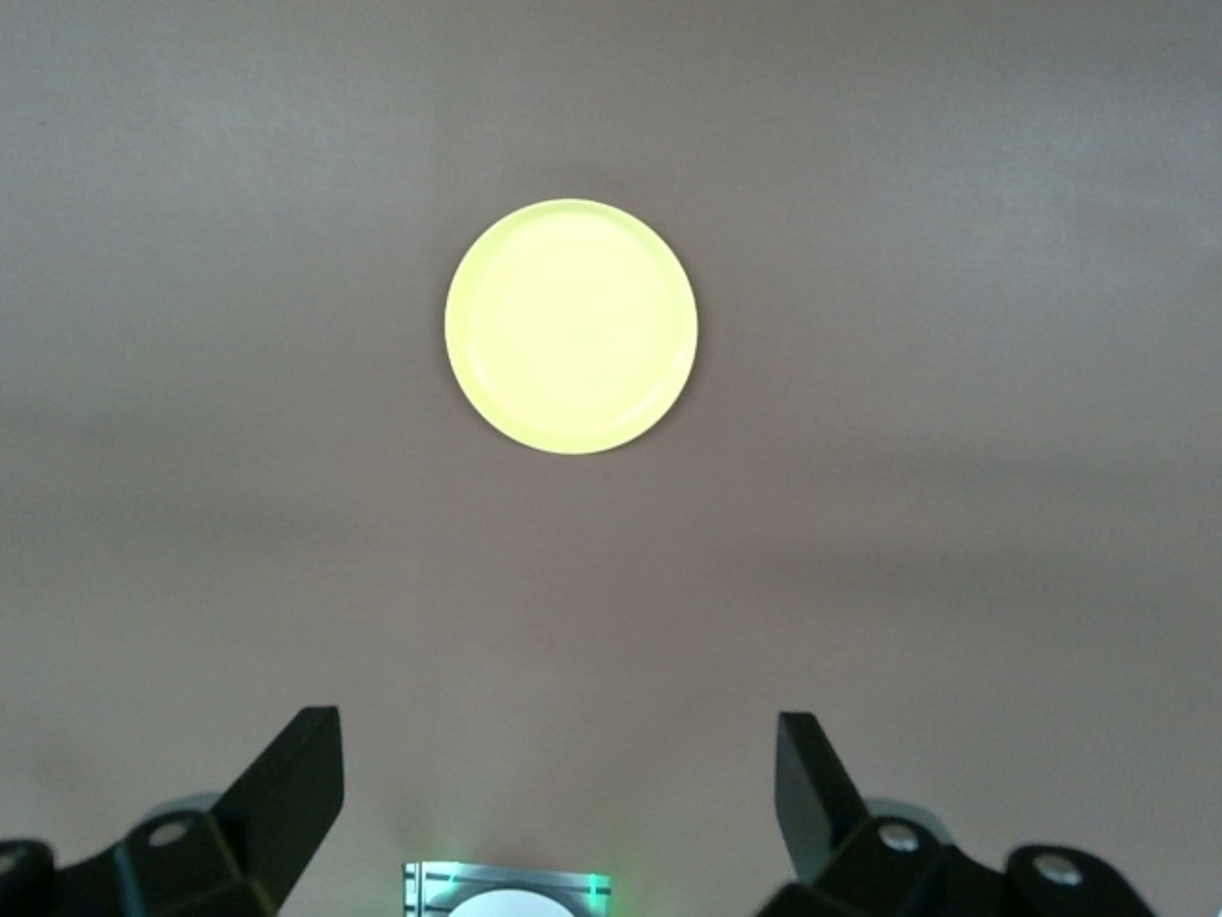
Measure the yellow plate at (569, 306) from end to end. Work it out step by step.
Physical size: about 18.5 cm
Edge pixels: (570, 199), (570, 453)
Apparent size = 453 - 199 = 254 px
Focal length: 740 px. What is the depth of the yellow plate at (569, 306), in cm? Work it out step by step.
Depth = focal length * physical size / apparent size = 740 * 18.5 / 254 = 53.9 cm
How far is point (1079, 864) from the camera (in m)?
0.095
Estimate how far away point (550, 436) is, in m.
0.569
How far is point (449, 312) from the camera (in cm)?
53.9
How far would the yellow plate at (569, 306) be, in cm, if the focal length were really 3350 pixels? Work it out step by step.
Depth = focal length * physical size / apparent size = 3350 * 18.5 / 254 = 244.0 cm
